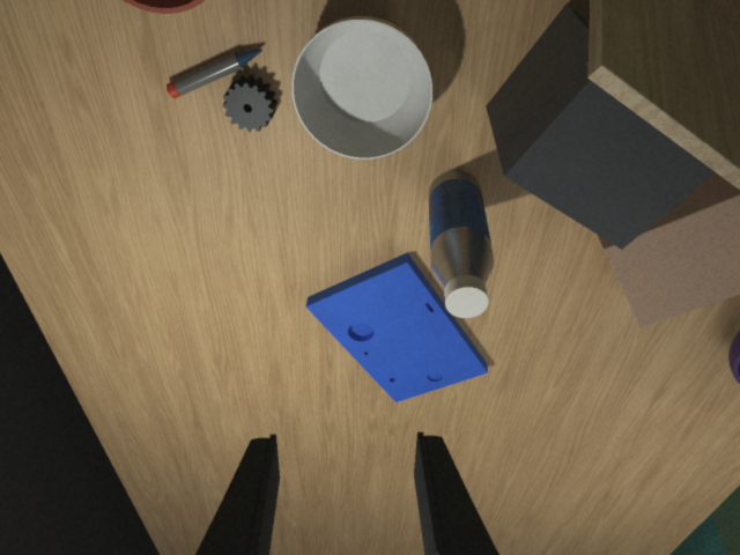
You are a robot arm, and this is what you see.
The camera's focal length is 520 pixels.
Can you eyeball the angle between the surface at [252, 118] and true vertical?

89 deg

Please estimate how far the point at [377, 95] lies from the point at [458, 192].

4 inches

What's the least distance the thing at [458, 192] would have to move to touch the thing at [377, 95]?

2 inches

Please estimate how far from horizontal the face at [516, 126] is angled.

90 deg

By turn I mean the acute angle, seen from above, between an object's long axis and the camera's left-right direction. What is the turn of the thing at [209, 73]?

23 deg

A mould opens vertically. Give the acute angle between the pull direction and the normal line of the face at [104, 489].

90 deg

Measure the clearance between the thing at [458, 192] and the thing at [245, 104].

6 inches

